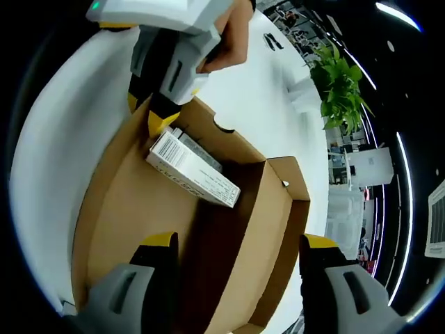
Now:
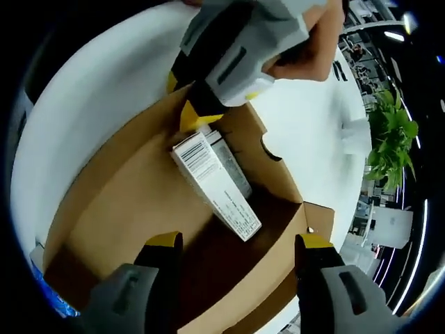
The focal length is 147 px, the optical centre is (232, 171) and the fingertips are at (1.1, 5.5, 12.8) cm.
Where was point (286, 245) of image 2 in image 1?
[267, 203]
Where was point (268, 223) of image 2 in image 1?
[245, 188]
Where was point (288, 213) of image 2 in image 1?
[257, 173]
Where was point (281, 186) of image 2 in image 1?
[243, 152]
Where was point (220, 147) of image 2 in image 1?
[184, 140]
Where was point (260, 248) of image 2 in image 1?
[245, 215]
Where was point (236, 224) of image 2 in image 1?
[219, 194]
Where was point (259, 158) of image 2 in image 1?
[216, 137]
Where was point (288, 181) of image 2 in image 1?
[246, 146]
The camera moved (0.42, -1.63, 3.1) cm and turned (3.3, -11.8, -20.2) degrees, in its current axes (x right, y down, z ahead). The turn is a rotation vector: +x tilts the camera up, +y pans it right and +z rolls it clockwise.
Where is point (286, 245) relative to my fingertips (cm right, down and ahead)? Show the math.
Match in image 1: (267, 203)
Lens distortion: too large to triangulate
Depth ≈ 15.0 cm
Right of the camera ≈ 6.3 cm
Down from the camera ≈ 8.9 cm
Offset = (right, down, depth) − fingertips = (6.3, 8.9, 15.0) − (1.1, 5.5, 12.8) = (5.2, 3.4, 2.2) cm
Is that point where the fingertips would close? no
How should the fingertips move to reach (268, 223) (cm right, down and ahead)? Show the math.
Match in image 1: (245, 188)
Lens distortion: too large to triangulate
Depth ≈ 15.4 cm
Right of the camera ≈ 3.9 cm
Down from the camera ≈ 5.8 cm
Offset = (right, down, depth) − fingertips = (3.9, 5.8, 15.4) − (1.1, 5.5, 12.8) = (2.8, 0.3, 2.6) cm
Is that point where the fingertips would close? no
